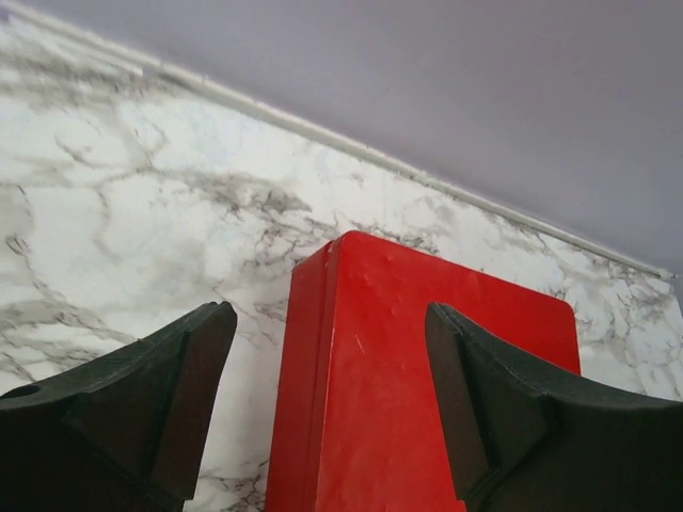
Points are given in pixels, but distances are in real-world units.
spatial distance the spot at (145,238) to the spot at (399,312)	178 mm
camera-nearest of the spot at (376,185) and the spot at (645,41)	the spot at (645,41)
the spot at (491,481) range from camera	87 mm
